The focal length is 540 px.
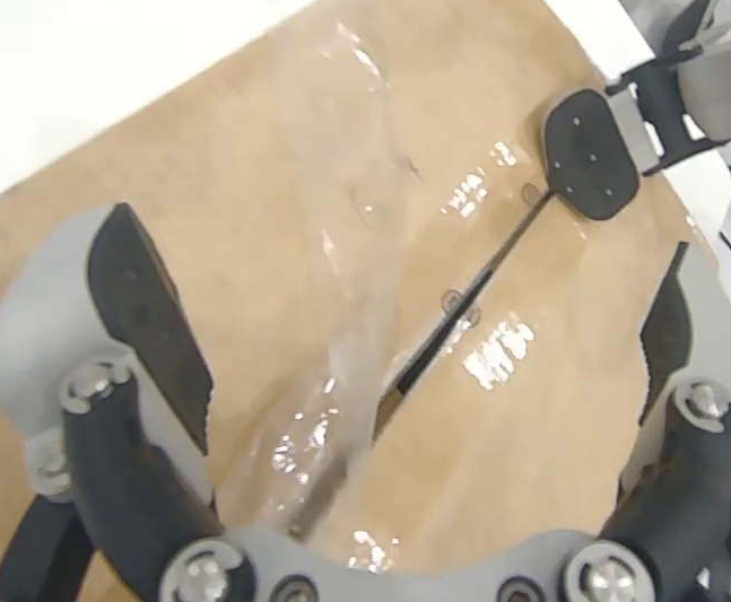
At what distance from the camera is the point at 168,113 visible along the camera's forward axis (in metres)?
0.157

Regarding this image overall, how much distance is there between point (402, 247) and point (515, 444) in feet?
0.275

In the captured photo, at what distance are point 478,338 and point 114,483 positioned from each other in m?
0.147

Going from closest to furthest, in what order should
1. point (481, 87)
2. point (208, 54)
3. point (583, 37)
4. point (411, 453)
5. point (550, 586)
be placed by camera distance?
point (550, 586) → point (411, 453) → point (481, 87) → point (208, 54) → point (583, 37)

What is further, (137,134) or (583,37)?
(583,37)

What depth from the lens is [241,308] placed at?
0.529 feet

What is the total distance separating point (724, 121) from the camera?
211 mm

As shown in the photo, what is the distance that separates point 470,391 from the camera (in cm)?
19.5

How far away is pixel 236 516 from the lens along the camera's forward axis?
0.155 metres

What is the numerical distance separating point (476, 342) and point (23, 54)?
0.284 m

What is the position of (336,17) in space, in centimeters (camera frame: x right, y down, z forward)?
(-1.1, -10.4, 18.7)

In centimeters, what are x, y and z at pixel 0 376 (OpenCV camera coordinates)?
(-5.2, 1.1, 8.1)

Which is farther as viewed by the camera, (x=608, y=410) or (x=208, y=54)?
(x=208, y=54)

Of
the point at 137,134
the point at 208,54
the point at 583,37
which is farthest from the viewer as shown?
the point at 583,37

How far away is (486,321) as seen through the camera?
0.662 ft

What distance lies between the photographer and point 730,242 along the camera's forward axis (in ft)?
5.880

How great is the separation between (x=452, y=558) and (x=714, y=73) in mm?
212

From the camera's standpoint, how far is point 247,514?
15.7 centimetres

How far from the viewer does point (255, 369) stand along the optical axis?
0.529ft

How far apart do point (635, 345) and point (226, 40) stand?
0.305m

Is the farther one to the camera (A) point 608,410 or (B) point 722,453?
(A) point 608,410

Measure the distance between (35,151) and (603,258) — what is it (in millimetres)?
293

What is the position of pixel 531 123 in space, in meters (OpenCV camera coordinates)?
(0.073, -0.078, 0.226)
